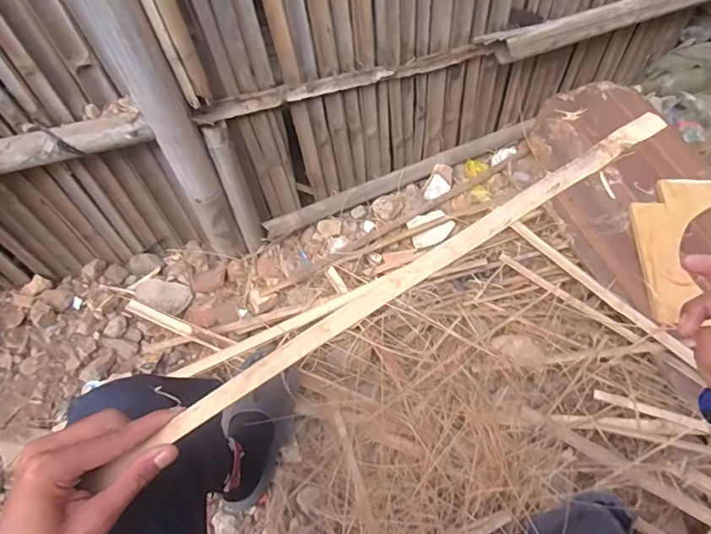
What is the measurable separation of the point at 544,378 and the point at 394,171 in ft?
1.964

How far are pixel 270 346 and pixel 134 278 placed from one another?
1.201 feet

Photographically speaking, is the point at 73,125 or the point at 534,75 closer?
the point at 73,125

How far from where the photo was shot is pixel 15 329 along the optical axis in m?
1.027

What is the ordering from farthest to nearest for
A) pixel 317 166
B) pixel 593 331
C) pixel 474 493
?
pixel 317 166 → pixel 593 331 → pixel 474 493

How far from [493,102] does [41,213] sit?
1.063 metres

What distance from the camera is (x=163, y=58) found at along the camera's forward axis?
767mm

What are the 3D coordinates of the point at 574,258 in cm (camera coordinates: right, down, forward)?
(49.4, -1.8, 107.8)

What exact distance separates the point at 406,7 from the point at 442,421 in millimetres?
791

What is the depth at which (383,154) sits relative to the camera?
1.174 metres

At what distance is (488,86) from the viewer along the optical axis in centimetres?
116.8

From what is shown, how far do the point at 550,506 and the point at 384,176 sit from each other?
0.792 meters

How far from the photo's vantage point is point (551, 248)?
3.591ft

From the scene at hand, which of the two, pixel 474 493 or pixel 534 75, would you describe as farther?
pixel 534 75

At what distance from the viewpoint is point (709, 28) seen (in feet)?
4.409

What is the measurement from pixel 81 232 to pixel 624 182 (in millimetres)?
1263

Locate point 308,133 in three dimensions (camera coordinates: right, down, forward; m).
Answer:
(-0.101, -0.289, 1.033)

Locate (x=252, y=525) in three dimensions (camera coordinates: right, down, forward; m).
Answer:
(-0.187, 0.466, 0.863)

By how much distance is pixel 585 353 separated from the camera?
94.8 centimetres

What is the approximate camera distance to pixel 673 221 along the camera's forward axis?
1.061m

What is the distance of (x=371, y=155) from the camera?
1.164 meters

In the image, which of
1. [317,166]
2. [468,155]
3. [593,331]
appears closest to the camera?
[593,331]

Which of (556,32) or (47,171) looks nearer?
(47,171)
